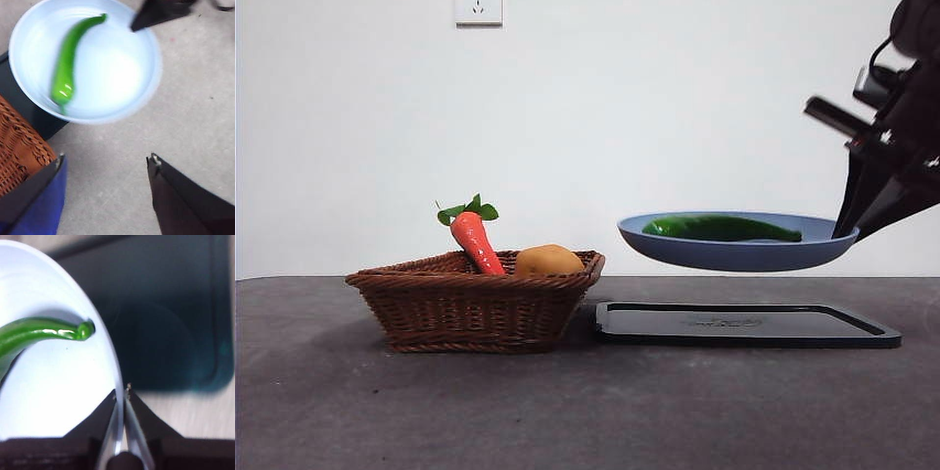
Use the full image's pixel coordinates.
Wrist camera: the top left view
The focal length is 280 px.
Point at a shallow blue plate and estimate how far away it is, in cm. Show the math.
Location: (115, 76)
Endpoints: (8, 58), (161, 58)
Apparent size = 161 - 8 = 153 px
True size ≈ 18.0 cm
Depth = focal length * true size / apparent size = 280 * 18.0 / 153 = 32.9 cm
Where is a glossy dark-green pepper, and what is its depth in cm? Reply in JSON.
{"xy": [68, 63], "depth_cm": 33.3}
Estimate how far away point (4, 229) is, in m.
0.070
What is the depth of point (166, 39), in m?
0.534
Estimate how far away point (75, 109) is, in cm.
32.3
